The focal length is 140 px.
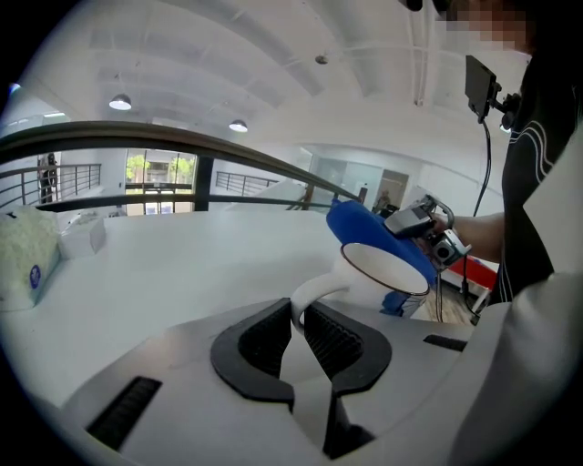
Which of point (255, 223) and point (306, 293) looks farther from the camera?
point (255, 223)

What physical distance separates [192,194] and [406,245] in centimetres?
62.4

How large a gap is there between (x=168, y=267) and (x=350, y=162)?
5359 millimetres

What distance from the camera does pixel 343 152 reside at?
3948 millimetres

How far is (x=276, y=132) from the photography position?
12.140 feet

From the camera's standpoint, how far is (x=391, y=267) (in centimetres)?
12.4

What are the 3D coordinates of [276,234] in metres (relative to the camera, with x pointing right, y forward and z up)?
(-0.049, 0.372, -0.005)

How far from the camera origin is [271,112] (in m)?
3.631

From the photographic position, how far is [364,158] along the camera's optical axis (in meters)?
3.874

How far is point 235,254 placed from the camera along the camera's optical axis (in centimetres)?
23.1

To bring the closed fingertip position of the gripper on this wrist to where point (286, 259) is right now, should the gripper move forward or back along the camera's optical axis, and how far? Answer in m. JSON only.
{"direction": "forward", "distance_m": 0.149}

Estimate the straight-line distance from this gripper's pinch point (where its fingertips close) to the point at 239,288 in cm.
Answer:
9.4

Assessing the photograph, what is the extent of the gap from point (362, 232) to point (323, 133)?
383.2cm

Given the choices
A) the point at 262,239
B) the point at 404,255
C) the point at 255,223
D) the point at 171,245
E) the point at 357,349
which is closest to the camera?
the point at 357,349

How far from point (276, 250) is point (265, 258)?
0.144 feet

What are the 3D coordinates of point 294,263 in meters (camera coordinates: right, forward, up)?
(0.000, 0.254, -0.058)

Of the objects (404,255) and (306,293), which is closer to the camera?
(306,293)

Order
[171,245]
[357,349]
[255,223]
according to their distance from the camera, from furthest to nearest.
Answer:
[255,223], [171,245], [357,349]

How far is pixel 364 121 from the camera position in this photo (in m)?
2.398

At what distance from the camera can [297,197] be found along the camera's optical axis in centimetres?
326.7

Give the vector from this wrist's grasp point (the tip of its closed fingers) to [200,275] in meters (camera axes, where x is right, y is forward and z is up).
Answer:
(-0.132, 0.049, -0.004)

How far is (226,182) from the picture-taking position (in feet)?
17.222

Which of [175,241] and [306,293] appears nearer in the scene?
[306,293]

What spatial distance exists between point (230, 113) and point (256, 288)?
6.042 metres

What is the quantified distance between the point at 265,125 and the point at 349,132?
9.235 feet

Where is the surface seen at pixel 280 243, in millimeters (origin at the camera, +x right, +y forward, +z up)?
(-34, 324, -26)

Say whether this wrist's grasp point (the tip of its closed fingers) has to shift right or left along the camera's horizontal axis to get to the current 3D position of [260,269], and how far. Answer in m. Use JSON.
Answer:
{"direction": "left", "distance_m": 0.062}
